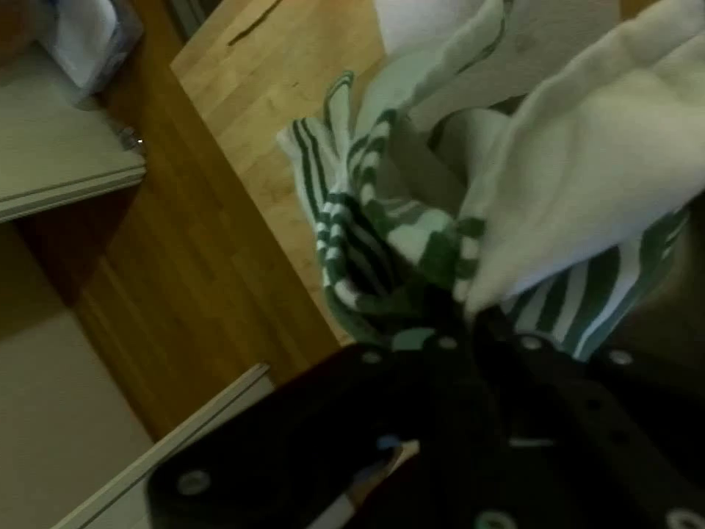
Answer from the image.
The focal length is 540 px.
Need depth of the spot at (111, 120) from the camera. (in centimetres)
Around 195.8 centimetres
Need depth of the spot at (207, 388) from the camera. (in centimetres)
Around 222.3 centimetres
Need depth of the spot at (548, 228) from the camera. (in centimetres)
Around 13.8 centimetres
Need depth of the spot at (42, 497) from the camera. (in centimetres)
Around 210.3 centimetres
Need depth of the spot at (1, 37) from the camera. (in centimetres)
Around 163.4 centimetres
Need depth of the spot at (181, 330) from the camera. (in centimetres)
Around 217.6 centimetres
